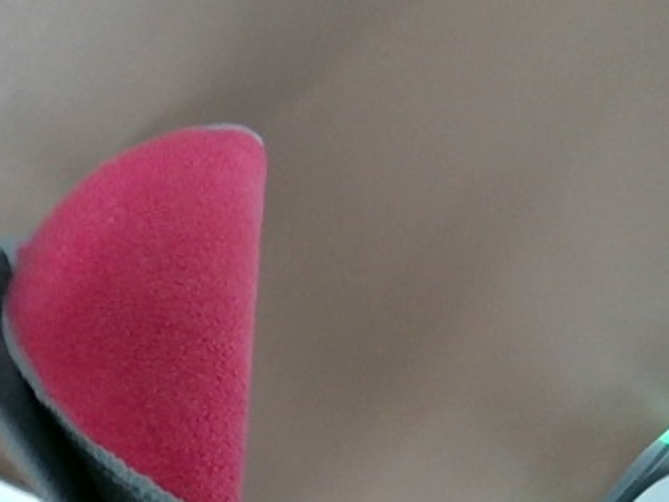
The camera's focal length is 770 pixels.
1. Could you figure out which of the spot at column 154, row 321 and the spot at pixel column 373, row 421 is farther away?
The spot at pixel column 373, row 421
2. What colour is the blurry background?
The blurry background is greyish brown.
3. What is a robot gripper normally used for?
Grasping and holding objects.
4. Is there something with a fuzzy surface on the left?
Yes, there is an object with a fuzzy surface on the left.
